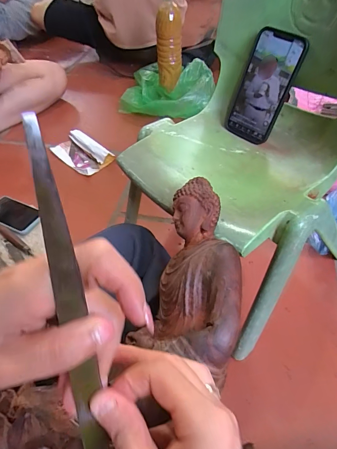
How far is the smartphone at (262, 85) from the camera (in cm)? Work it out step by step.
Edges: (287, 32), (244, 139)
Physical size parallel to the image plane ≈ 18.8 cm
Size in the image = √((287 − 244)² + (139 − 32)²) = 115 px
Focal length ≈ 310 px
Depth = focal length × physical size ÷ size in the image = 310 × 18.8 ÷ 115 = 50.7 cm
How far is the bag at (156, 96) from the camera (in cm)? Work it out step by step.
Edges: (124, 91), (214, 91)
Physical size parallel to the image plane ≈ 31.0 cm
Size in the image = 214 − 124 = 90 px
Depth = focal length × physical size ÷ size in the image = 310 × 31.0 ÷ 90 = 106.8 cm
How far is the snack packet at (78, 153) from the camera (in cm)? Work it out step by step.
Edges: (70, 131), (111, 162)
Physical size parallel to the image plane ≈ 15.7 cm
Size in the image = √((111 − 70)² + (162 − 131)²) = 51 px
Depth = focal length × physical size ÷ size in the image = 310 × 15.7 ÷ 51 = 95.4 cm
